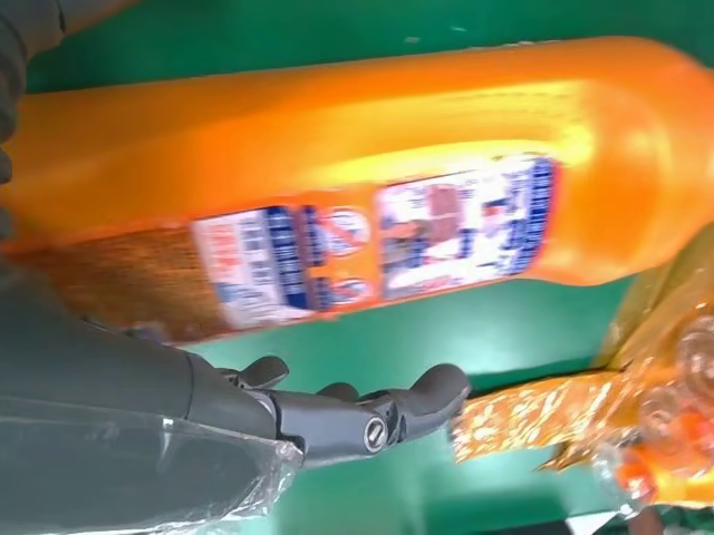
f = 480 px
**camera distance: pixel (436, 26) less than pixel (480, 124)?**
No

**How far into the scene is pixel (442, 30), counting from the camera (inches)? No need to be exact.**
7

**Please determine how far apart pixel (285, 130) and pixel (436, 26) are. (in inches) No need to be exact.**
3

**Could you check if pixel (285, 130) is closer to the camera than 10 inches?**
Yes

**For this image, determine the depth of pixel (534, 128). (in inches) No need to be exact.**
6

**In this picture, how far from the camera is pixel (196, 158) (inches)? No need to be exact.**
5

**From where this photo was taken, how far away is pixel (576, 96) (inches)? No need to be exact.**
6

